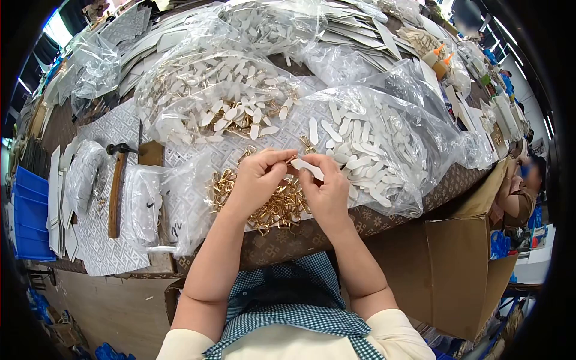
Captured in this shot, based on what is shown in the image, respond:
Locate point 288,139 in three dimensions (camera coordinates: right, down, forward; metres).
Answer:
(0.014, -0.086, 0.388)

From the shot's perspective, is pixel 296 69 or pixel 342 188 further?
pixel 296 69

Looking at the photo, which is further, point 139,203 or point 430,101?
point 430,101

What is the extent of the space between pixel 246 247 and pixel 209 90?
34.2cm

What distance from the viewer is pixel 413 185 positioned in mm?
294

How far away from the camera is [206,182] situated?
350 mm

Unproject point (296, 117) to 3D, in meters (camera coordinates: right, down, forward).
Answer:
(0.034, -0.143, 0.402)

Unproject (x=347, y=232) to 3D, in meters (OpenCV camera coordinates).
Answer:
(0.107, 0.086, 0.276)

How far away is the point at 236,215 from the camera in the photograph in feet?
0.854

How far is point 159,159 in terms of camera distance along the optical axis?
1.143 feet

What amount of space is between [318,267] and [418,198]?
324 mm

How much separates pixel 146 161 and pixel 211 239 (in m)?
0.264

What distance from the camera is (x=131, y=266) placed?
275 mm

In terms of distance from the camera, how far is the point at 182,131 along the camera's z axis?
0.352 meters

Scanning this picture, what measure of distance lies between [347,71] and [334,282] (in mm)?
568

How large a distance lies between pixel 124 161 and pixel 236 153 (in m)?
0.308

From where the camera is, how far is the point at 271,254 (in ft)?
1.078

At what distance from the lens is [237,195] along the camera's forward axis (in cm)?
26.4

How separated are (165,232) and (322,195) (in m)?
0.313

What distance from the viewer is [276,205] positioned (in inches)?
13.56
